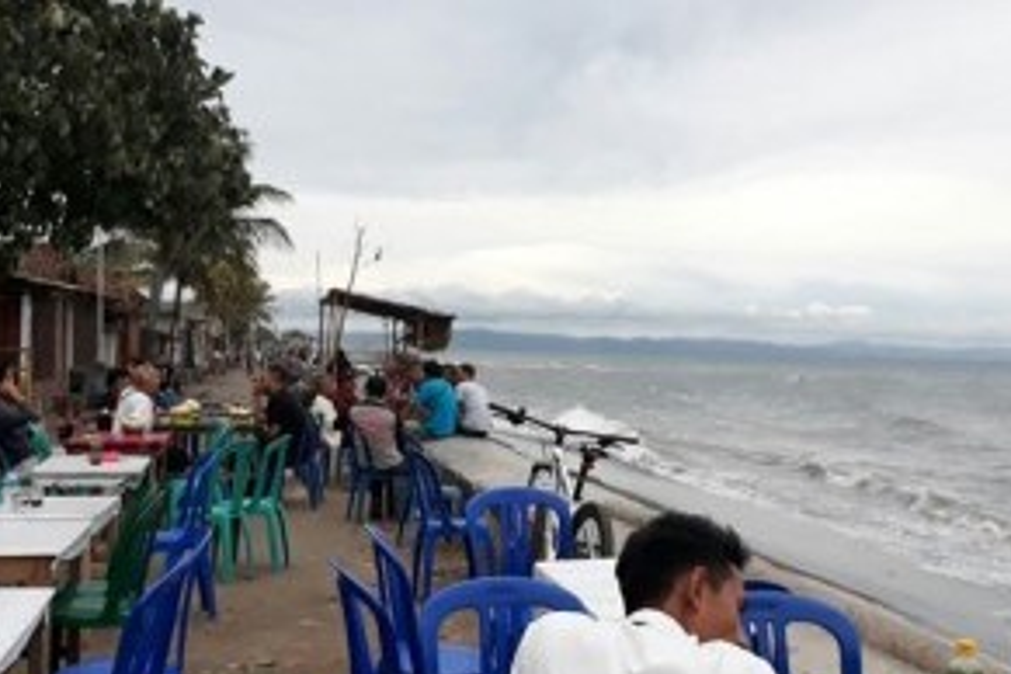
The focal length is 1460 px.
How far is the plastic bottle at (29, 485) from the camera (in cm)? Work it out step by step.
Opposite edges: (23, 462), (33, 506)
Actual span ≈ 23.4 cm
Apparent span = √((33 - 23)² + (506 - 462)²) = 45 px
Depth = focal length × actual span / apparent span = 1460 × 23.4 / 45 = 759.2 cm
